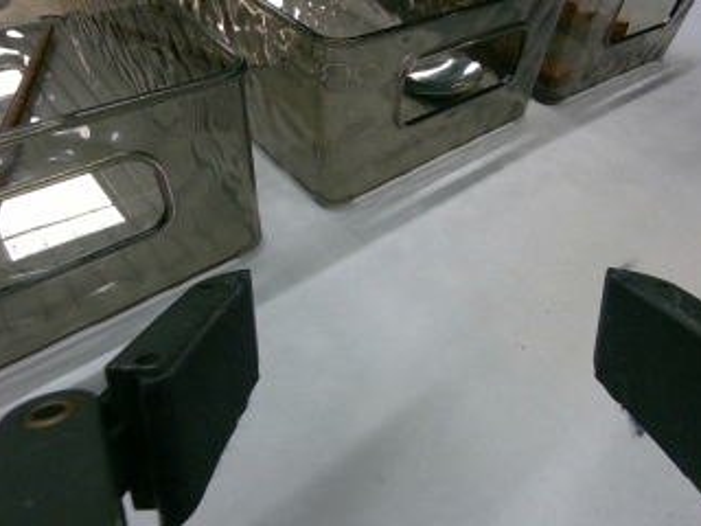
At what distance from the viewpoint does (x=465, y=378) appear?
163mm

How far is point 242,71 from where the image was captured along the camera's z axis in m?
0.145

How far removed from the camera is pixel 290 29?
170 mm

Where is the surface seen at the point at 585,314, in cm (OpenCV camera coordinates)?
(9.4, 2.1, 18.2)

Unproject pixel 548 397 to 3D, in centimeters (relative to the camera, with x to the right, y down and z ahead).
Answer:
(6.8, 4.6, 15.8)

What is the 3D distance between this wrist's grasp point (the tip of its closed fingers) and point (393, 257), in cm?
8.7

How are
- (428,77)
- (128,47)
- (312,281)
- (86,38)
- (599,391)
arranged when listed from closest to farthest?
(599,391) < (312,281) < (128,47) < (428,77) < (86,38)

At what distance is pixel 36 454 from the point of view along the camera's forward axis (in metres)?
0.056

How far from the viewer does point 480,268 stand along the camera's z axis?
7.73 inches

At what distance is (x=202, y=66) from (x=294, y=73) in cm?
3.3

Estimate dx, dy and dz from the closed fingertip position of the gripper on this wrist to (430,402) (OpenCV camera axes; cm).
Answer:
(0.8, 3.9, 4.4)

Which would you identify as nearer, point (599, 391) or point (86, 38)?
point (599, 391)

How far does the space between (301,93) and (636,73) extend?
272 mm

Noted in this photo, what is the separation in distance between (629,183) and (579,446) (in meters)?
0.157

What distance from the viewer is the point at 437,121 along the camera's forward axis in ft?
0.724

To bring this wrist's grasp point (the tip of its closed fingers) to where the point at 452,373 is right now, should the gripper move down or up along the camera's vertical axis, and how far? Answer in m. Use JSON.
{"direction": "down", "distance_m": 0.031}

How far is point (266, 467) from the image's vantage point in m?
0.142

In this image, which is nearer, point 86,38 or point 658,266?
point 658,266

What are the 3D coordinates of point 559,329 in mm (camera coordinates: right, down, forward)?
(81, 26, 177)

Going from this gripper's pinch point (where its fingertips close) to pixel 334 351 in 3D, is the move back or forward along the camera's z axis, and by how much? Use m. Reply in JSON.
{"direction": "forward", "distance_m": 0.056}

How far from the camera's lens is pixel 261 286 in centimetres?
18.7

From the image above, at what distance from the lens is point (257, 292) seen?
185mm

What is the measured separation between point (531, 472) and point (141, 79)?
248 millimetres

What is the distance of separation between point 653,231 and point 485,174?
0.085 m

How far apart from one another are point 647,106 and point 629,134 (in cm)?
4.4

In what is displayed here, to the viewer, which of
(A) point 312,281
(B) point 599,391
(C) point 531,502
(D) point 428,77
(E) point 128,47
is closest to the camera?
(C) point 531,502

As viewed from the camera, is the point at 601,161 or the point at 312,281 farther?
the point at 601,161
